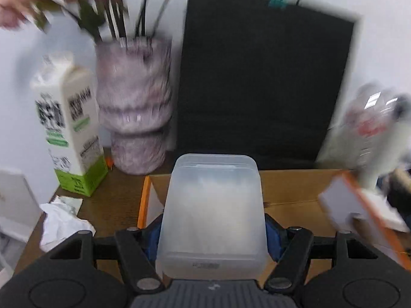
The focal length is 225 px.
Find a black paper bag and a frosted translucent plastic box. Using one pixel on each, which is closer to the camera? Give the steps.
Black paper bag: pixel (262, 88), depth ≈ 31.0 cm
Frosted translucent plastic box: pixel (212, 217), depth ≈ 12.1 cm
Comparison: 12.1 < 31.0
Answer: frosted translucent plastic box
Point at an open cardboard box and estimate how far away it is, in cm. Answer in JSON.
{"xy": [292, 184], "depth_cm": 35.0}
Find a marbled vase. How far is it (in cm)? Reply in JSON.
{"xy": [136, 106], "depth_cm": 31.4}
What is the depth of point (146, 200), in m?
0.27
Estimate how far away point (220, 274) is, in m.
0.11
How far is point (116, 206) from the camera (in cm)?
33.1
